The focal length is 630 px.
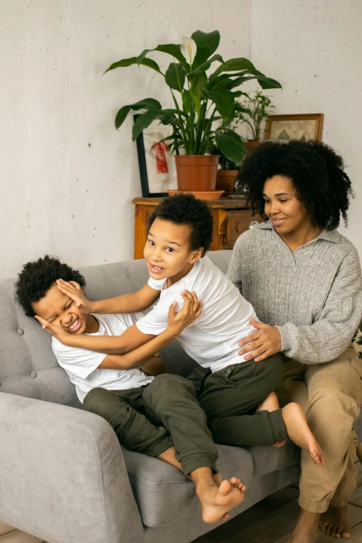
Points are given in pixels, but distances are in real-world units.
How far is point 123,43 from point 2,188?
1099 mm

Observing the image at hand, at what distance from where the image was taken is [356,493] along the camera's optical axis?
2279mm

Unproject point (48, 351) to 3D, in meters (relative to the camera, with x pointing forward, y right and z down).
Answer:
(1.91, -0.40, 0.24)

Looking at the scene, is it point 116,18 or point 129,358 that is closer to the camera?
point 129,358

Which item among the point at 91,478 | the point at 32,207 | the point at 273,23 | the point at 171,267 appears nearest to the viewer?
the point at 91,478

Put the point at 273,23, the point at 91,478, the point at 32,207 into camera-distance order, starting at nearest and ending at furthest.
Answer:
the point at 91,478
the point at 32,207
the point at 273,23

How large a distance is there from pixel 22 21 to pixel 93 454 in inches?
88.3

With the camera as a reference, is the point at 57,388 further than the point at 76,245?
No

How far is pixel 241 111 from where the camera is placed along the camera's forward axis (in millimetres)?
3480

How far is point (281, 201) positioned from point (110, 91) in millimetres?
1672

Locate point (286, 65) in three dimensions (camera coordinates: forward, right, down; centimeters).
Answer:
(413, 68, -134)

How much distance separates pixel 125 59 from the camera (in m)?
3.25

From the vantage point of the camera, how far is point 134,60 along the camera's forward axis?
319 centimetres

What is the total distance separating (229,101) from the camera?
3.13 meters

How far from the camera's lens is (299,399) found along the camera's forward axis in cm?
197

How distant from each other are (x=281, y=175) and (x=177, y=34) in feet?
6.40

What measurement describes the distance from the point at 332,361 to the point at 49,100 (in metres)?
1.91

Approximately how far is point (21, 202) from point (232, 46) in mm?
1902

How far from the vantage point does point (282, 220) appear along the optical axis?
205 centimetres

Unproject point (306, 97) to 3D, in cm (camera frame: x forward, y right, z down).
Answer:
(407, 81, -112)

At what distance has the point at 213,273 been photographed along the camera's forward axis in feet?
6.00

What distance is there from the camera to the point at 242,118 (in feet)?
12.1
